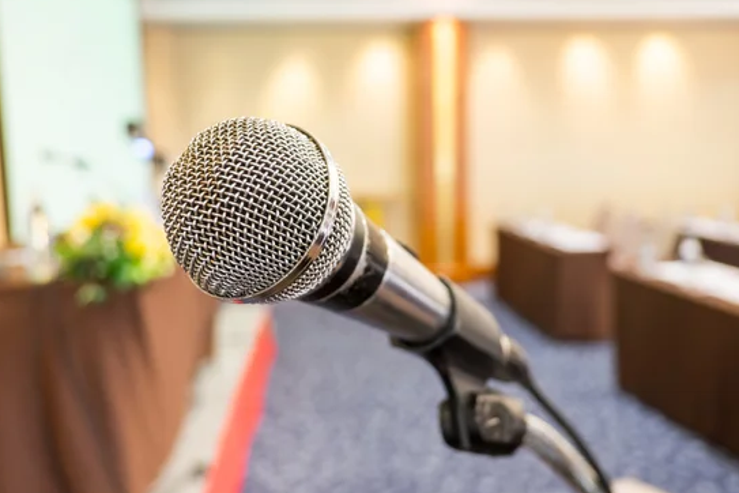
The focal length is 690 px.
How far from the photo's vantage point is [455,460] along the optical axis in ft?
9.46

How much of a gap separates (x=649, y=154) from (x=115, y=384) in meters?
6.62

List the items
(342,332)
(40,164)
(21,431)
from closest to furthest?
1. (21,431)
2. (40,164)
3. (342,332)

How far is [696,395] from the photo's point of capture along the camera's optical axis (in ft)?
9.93

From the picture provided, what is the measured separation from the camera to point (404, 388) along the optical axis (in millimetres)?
3785

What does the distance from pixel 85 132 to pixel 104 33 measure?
1.00 metres

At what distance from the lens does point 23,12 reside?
377 centimetres

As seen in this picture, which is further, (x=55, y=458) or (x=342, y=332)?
(x=342, y=332)

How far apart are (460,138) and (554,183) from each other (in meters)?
1.18

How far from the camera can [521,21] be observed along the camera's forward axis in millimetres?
6910

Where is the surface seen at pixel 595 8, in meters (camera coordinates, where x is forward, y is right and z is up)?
(6.83, 2.23, 2.34)

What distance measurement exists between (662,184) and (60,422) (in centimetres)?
682

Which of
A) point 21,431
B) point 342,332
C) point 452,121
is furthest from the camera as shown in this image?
point 452,121

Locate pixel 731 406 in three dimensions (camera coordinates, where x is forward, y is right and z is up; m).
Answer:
(2.80, 1.47, -0.65)

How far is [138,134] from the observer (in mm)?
3554

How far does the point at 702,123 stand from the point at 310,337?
506cm

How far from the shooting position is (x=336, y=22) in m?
6.88

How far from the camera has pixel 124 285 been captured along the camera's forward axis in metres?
2.12

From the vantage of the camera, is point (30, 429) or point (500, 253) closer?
point (30, 429)

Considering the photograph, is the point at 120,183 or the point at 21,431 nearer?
the point at 21,431

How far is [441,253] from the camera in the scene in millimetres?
7118

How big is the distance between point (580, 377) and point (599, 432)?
80 cm

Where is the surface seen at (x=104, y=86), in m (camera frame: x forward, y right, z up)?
(5.25, -2.02, 1.22)
